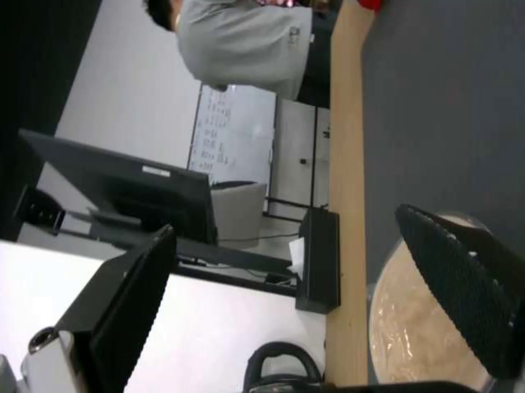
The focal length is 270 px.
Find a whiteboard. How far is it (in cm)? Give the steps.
Location: (234, 131)
Edges: (193, 130), (272, 142)
Span in the image = sqrt((272 - 193)^2 + (142 - 130)^2) = 80 px
Actual span ≈ 87.7 cm
Depth = focal length * actual span / span in the image = 270 * 87.7 / 80 = 296.0 cm
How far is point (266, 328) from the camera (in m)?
0.764
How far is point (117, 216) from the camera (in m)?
0.920
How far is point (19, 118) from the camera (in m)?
2.690
